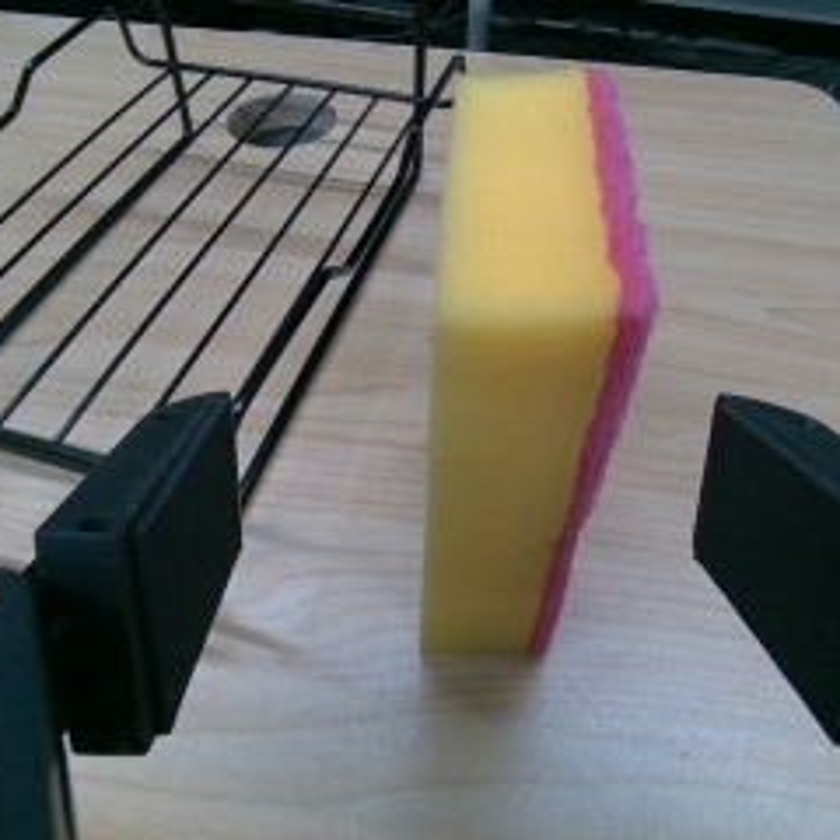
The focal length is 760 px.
The range from the camera to the sponge located at 533,351 is 0.10 m.
The estimated length of the sponge located at 533,351 is 0.13 m.
Edge to edge, the sponge located at 533,351 spans 0.03 m.
